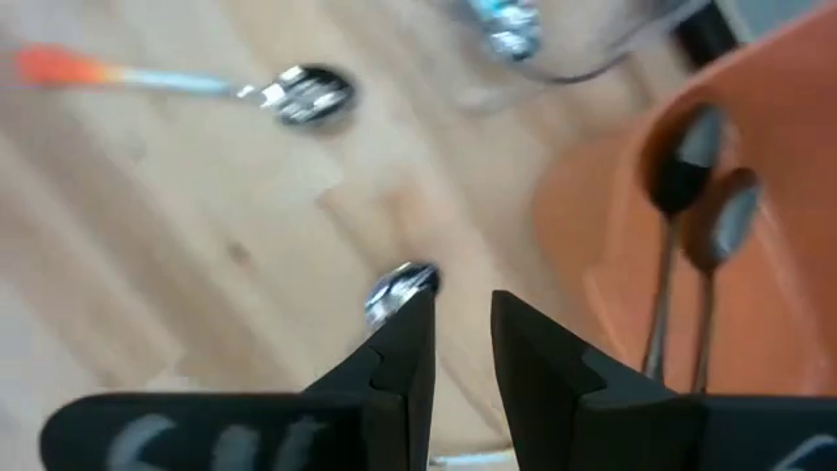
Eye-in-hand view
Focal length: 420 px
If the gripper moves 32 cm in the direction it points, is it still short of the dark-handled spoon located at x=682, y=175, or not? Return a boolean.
false
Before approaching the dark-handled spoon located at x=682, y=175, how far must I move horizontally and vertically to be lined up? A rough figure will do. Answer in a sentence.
The gripper is lined up with the dark-handled spoon located at x=682, y=175 once it moves 14 cm to the right and 0 cm up.
